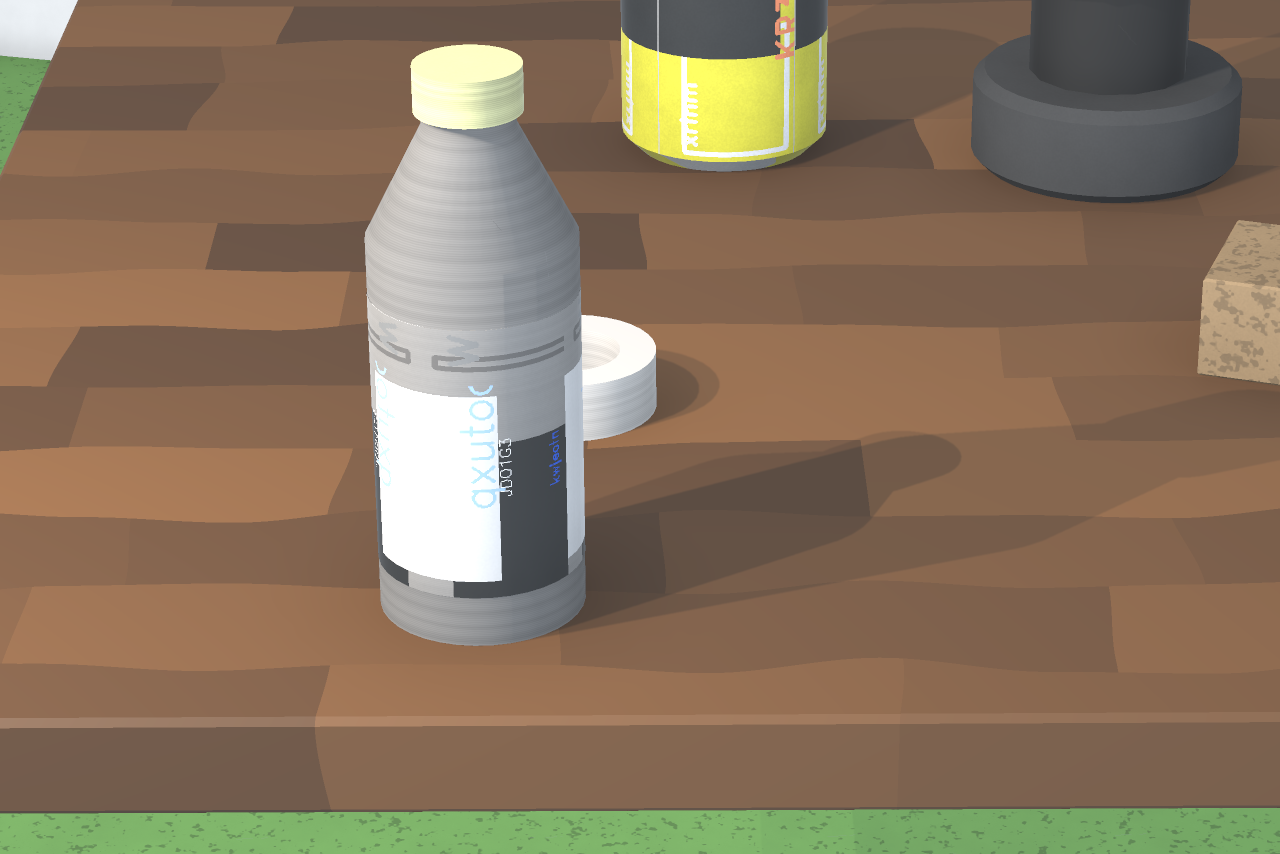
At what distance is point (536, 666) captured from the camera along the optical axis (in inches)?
39.60

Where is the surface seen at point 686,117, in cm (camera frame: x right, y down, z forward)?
(1.7, -11.2, 132.6)

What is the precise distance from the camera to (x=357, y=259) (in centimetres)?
126.7

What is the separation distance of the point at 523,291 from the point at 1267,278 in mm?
296

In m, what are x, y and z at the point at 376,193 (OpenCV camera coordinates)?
(-0.095, -0.085, 1.322)

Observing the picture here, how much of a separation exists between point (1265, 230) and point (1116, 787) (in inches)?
10.78

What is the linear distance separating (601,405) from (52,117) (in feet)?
1.172

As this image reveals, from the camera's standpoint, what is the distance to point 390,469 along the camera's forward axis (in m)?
1.006

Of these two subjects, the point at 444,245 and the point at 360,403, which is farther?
the point at 360,403

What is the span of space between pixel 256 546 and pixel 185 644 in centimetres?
6.1

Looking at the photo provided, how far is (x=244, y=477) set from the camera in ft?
3.653

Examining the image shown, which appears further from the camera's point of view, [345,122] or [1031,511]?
[345,122]

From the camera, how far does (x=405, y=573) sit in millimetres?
1016

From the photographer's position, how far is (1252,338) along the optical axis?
3.813ft

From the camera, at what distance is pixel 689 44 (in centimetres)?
131.4

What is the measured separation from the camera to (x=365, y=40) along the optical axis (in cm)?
147.2

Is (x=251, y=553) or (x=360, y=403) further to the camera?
(x=360, y=403)

